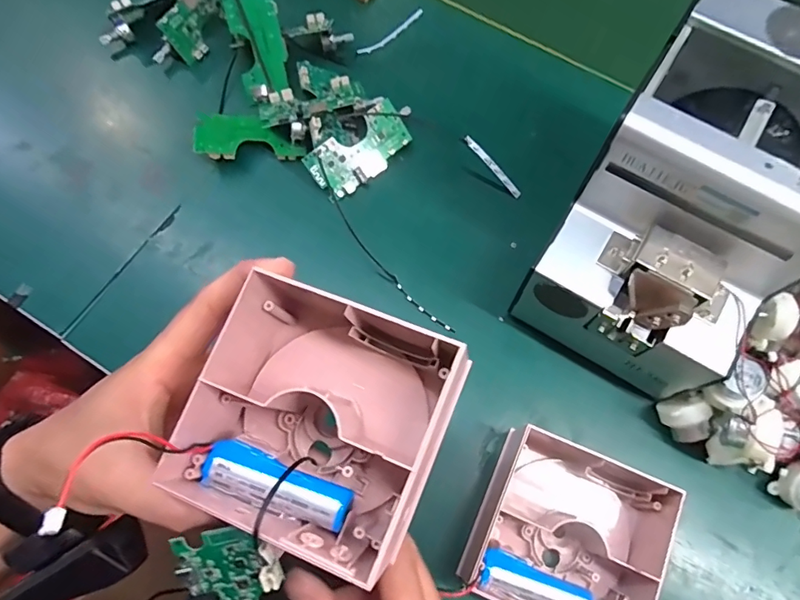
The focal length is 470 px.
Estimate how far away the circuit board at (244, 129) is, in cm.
38.3
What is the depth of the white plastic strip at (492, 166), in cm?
37.2
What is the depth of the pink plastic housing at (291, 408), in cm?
20.7
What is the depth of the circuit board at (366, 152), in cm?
38.0
